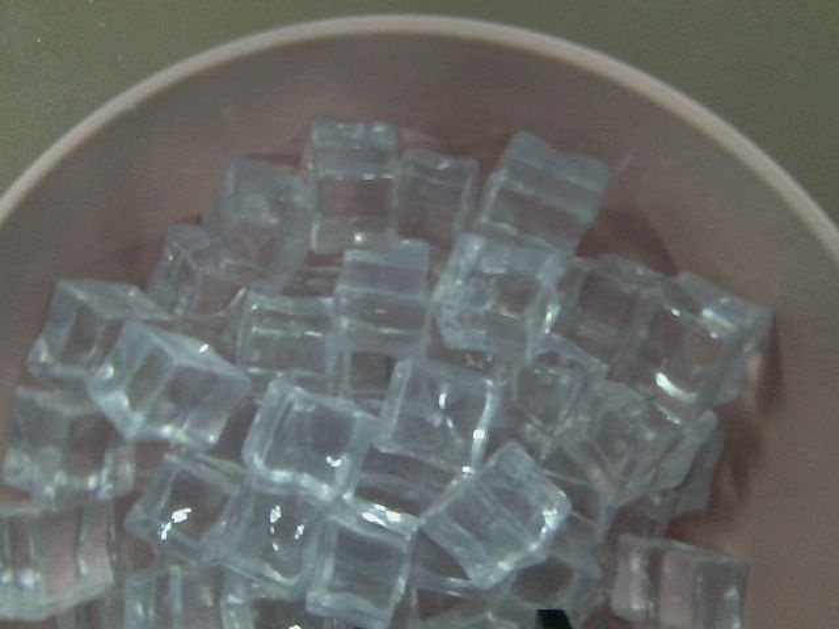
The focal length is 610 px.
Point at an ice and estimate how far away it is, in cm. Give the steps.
Position in the image: (161, 385)
Edge pixels: (110, 353), (221, 428)
Span in pixels = √((221 - 110)² + (428 - 353)²) = 134 px
Real span ≈ 3.1 cm
Distance = focal length · real span / span in pixels = 610 · 3.1 / 134 = 14.1 cm
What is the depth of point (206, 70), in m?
0.12
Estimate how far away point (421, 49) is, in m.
0.12
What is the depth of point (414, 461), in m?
0.15
